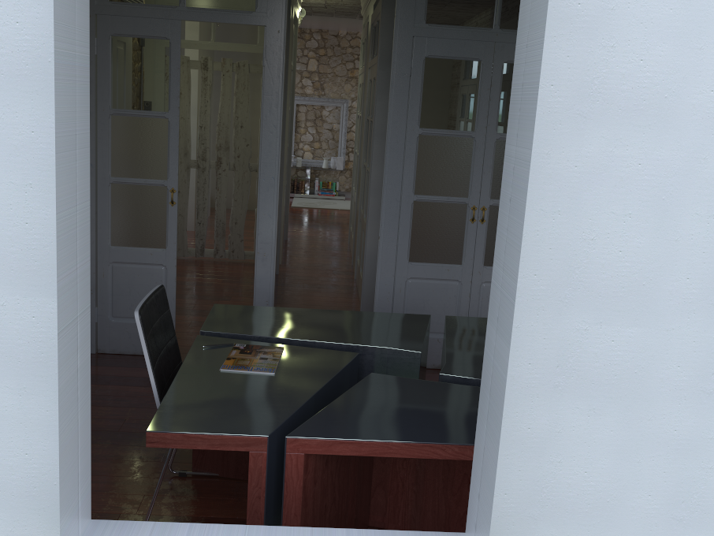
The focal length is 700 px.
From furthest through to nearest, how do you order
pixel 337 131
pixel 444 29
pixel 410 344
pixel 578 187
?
1. pixel 337 131
2. pixel 444 29
3. pixel 410 344
4. pixel 578 187

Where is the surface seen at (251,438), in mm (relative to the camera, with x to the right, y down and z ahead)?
(-345, 558, 2315)

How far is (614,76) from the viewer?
1.58m

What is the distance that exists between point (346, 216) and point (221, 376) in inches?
324

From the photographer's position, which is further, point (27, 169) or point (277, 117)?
point (277, 117)

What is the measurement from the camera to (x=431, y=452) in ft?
7.73

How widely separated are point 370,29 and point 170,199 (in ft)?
11.0

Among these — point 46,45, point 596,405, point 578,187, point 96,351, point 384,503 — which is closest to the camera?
point 46,45

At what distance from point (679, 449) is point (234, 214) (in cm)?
604

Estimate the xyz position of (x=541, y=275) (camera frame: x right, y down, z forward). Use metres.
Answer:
(0.44, 0.02, 1.68)

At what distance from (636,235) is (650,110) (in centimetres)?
29

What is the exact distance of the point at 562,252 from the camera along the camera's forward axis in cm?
167

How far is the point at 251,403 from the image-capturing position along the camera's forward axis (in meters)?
2.55

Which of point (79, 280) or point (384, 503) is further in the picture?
point (384, 503)

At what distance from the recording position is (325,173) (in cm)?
1284

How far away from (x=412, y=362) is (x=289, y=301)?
3.07 m

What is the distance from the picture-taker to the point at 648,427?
179 centimetres

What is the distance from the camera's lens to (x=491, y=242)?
4639mm

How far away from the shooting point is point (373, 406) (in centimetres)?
259

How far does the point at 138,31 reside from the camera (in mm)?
4203

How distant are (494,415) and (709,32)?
996 mm

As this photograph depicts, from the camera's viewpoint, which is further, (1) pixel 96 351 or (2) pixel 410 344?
(1) pixel 96 351

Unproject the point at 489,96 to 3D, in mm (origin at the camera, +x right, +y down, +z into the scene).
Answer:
(847, -1092, 4405)
